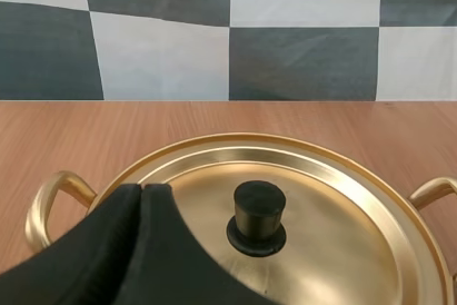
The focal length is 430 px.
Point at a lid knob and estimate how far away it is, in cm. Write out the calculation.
Position in the image: (256, 232)
Endpoints: (256, 180), (256, 256)
Size in pixels = 256 - 180 = 76 px
Physical size ~ 3.3 cm
Distance = focal length * physical size / size in pixels = 430 * 3.3 / 76 = 18.7 cm
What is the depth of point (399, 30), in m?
0.439
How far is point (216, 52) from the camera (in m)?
0.455
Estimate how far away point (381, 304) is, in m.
0.180
